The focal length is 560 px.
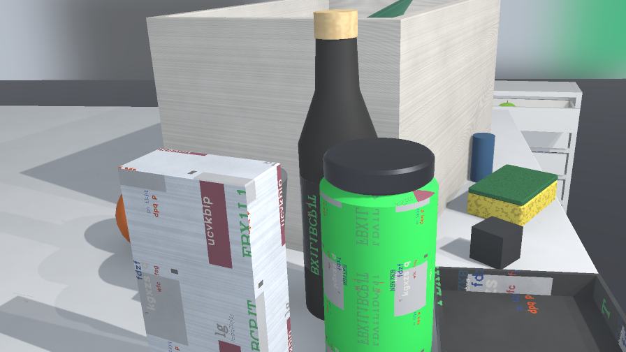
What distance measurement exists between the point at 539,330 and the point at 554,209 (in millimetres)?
239

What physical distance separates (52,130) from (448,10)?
0.776 m

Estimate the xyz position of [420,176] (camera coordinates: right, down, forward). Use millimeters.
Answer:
(61, 0, 314)

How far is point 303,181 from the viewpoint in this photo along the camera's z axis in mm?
407

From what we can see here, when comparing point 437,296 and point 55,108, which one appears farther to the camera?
point 55,108

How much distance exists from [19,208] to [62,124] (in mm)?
414

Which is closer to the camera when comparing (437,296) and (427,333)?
(427,333)

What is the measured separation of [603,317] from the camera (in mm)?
421

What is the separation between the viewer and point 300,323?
433mm

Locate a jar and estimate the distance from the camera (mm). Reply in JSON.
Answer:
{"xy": [379, 245], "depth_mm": 319}

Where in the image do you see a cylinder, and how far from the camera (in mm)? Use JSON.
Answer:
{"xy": [482, 156], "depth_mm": 678}

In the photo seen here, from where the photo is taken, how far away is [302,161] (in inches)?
15.87

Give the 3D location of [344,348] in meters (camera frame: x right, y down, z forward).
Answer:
(0.020, 0.110, 0.355)

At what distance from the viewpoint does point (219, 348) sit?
32.9 cm

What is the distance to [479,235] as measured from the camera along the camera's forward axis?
1.651 ft

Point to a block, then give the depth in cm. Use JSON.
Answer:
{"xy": [496, 242], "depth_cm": 49.1}

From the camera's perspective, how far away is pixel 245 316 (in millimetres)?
310

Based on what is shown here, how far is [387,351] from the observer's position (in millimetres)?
345

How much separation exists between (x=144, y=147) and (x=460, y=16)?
1.773 feet

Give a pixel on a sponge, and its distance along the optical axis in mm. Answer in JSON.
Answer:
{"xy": [512, 194], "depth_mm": 575}

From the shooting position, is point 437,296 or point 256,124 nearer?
point 437,296
